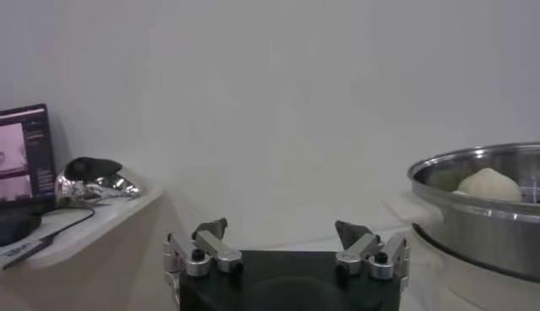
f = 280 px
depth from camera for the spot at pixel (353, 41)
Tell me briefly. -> The estimated depth of the spot at pixel (353, 41) from the camera is 66.1 cm.
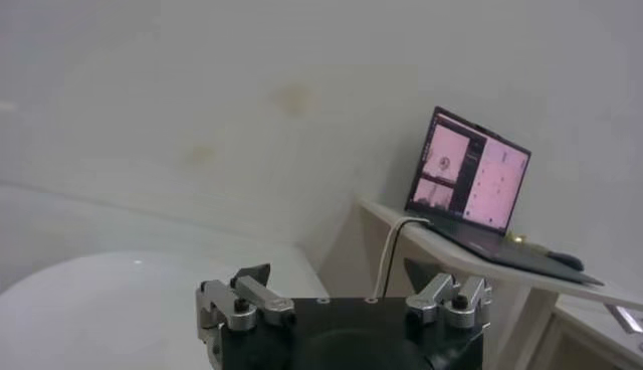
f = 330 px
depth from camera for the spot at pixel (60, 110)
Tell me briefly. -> The estimated depth of the spot at pixel (60, 110) from the camera is 59.7 cm.
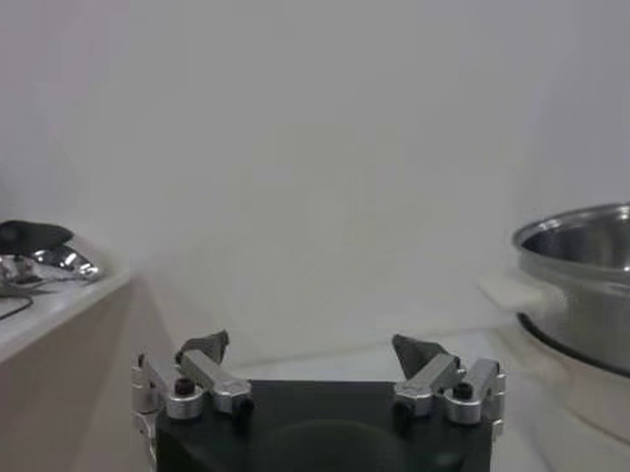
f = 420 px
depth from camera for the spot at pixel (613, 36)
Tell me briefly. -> The estimated depth of the spot at pixel (613, 36) from the camera is 66.6 cm.
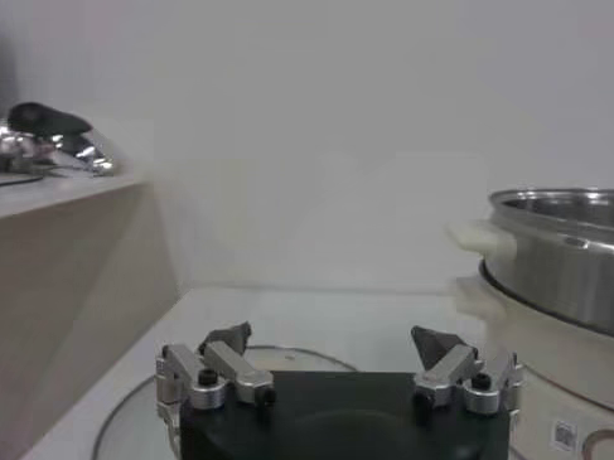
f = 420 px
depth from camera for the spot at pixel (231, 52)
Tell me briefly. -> The estimated depth of the spot at pixel (231, 52) from the camera is 69.5 cm.
